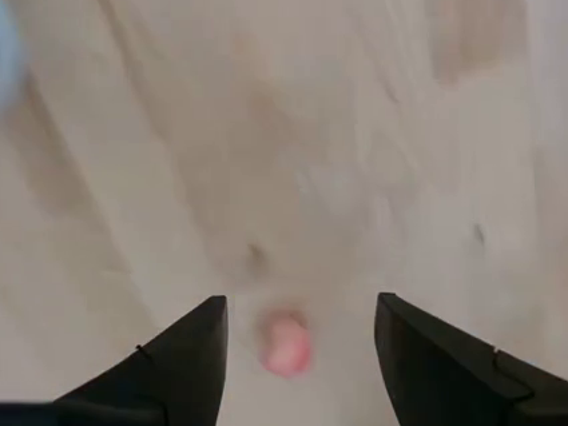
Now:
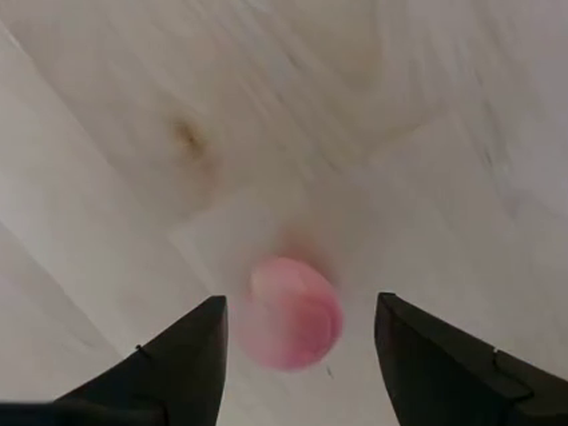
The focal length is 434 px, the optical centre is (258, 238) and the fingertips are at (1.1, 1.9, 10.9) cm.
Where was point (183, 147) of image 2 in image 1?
[251, 255]
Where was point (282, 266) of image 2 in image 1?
[290, 322]
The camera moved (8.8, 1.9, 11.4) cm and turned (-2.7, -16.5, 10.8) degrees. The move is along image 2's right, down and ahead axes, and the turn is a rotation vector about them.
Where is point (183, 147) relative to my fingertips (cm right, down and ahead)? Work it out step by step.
In image 1: (251, 255)
Lens distortion: small
Corrected for the turn = (251, 255) rotated by (2.7, 16.5, -10.8) degrees = (380, 224)
Parallax in x = 380 - 183 = 197 px
Pixels from centre = 380 - 258 = 122 px
Depth = (focal length * move right - pixels from centre * move ahead) / parallax = (434 * 8.8 - 122 * 11.4) / 197 = (3819.2 - 1390.8) / 197 = 2428.4 / 197 = 12.3 cm
Right of the camera = (x - centre x) * depth / focal length = (183 - 258) * 12.3 / 434 = -2.1 cm
Down from the camera = (y - centre y) * depth / focal length = (147 - 238) * 12.3 / 434 = -2.6 cm
Offset = (right, down, depth) - fingertips = (-2.1, -2.6, 12.3) - (1.1, 1.9, 10.9) = (-3.2, -4.5, 1.4) cm
Between the fingers? no
